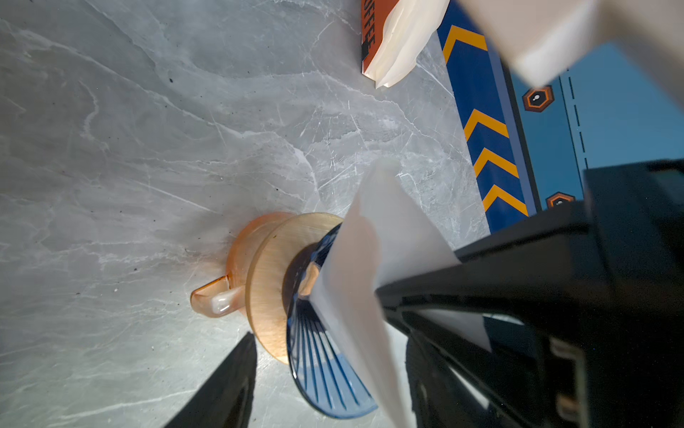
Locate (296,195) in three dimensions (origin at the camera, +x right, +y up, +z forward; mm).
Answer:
(-43, 15, 275)

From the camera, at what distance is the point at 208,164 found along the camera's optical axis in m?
0.228

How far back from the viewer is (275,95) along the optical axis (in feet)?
0.880

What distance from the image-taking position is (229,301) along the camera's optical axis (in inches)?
6.33

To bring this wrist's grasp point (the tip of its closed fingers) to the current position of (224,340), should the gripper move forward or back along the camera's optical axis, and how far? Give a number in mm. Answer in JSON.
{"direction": "forward", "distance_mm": 131}

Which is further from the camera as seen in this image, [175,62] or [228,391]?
[175,62]

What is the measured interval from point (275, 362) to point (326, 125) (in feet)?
0.850

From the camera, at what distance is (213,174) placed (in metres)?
0.229

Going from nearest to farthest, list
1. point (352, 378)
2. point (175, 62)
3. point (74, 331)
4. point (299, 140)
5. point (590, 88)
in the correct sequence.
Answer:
point (352, 378) → point (74, 331) → point (175, 62) → point (299, 140) → point (590, 88)

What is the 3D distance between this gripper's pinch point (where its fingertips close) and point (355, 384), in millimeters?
59

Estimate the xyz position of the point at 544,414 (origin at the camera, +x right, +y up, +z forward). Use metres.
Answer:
(0.063, -0.057, 0.071)

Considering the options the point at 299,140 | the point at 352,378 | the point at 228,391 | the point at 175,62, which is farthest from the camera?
the point at 299,140

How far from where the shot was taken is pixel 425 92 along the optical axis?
1.393 ft

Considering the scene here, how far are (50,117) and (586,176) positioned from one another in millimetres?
311

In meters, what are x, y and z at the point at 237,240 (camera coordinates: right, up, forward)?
(-0.092, -0.028, 0.231)

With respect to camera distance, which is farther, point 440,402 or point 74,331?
point 74,331

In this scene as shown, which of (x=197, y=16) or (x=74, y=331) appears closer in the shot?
(x=74, y=331)

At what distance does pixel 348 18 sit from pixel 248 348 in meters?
0.391

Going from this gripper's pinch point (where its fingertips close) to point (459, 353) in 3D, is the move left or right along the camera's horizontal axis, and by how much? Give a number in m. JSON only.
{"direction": "right", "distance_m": 0.050}

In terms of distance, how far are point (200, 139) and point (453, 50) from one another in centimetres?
54.3

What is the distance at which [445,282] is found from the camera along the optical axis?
0.085 metres

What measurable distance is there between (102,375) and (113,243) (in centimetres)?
9.2

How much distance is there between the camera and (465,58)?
1.649 feet

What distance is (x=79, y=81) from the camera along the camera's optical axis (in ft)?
0.597

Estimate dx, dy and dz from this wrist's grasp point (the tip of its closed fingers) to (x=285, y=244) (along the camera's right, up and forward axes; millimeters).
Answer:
(-31, 29, 65)

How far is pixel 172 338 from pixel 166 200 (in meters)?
0.110

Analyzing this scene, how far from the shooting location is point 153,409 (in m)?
0.194
